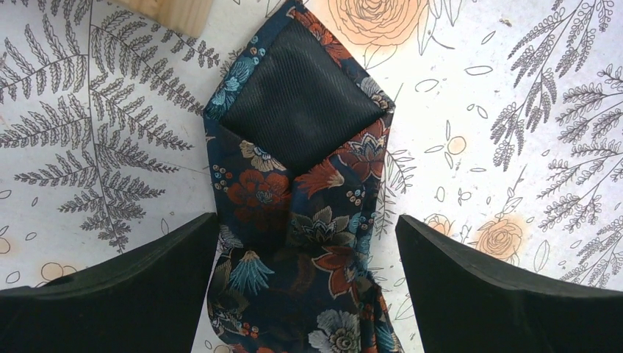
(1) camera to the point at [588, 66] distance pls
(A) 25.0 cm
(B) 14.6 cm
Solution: B
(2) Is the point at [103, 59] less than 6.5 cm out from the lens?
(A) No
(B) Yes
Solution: A
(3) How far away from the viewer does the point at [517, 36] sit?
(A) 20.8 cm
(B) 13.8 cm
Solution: B
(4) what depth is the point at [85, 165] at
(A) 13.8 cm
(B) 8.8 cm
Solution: A
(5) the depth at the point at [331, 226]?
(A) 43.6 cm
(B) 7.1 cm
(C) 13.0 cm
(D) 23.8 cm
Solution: C
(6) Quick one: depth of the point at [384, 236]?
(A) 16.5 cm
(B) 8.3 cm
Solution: A
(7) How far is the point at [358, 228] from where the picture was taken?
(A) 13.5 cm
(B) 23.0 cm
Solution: A
